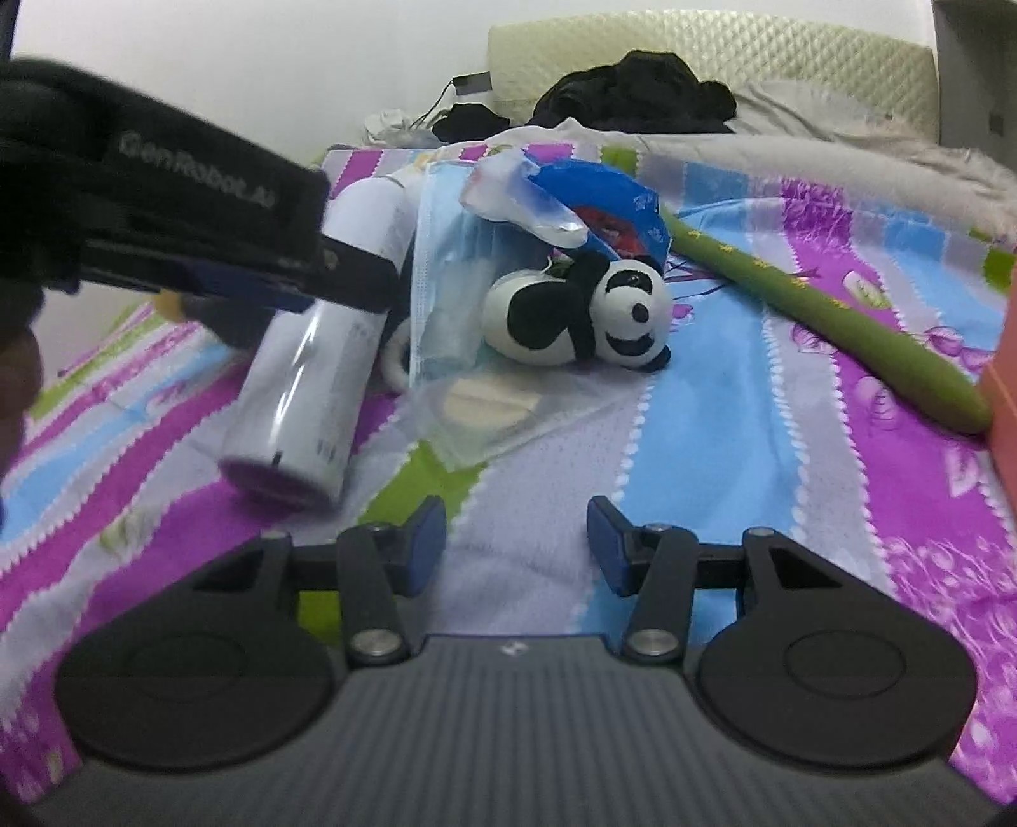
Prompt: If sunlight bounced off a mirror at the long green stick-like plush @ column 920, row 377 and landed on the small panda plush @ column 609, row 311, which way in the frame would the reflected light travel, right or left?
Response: left

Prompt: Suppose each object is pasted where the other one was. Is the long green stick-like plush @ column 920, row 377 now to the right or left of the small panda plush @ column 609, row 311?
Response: left

